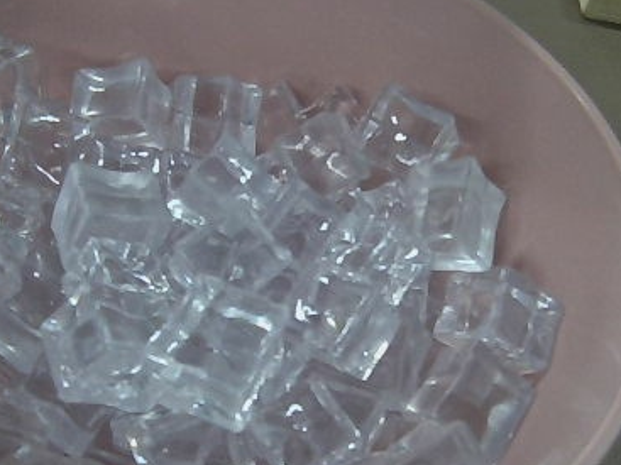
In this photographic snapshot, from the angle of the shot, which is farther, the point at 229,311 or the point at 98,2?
the point at 98,2

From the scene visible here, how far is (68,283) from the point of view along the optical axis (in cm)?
19.8

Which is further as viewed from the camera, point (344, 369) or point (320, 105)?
point (320, 105)

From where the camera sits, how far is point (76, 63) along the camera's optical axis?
24.6 cm

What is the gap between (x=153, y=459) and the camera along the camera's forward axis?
171mm

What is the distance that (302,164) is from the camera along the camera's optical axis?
0.789 ft

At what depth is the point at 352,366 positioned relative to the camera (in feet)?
0.64

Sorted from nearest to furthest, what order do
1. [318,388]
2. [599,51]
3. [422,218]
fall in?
[318,388] → [422,218] → [599,51]

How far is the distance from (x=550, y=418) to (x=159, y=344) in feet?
0.31

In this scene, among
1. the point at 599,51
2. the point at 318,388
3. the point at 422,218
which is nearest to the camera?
the point at 318,388

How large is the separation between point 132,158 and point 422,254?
87mm

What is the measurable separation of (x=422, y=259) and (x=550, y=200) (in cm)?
4.2

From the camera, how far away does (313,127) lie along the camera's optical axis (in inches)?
9.75

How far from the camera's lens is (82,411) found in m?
0.18

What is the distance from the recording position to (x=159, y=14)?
252 mm

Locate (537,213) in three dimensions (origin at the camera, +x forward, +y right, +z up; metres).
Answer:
(0.228, 0.065, 0.005)

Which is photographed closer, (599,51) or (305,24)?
(305,24)

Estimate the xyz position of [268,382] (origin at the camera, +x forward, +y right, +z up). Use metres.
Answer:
(0.187, -0.010, -0.036)

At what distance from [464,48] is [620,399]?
128 mm

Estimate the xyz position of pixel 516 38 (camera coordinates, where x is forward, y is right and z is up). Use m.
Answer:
(0.236, 0.061, 0.057)

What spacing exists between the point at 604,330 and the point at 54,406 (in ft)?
0.43

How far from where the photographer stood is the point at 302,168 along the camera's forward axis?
0.24m

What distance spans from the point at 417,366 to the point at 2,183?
0.12 metres
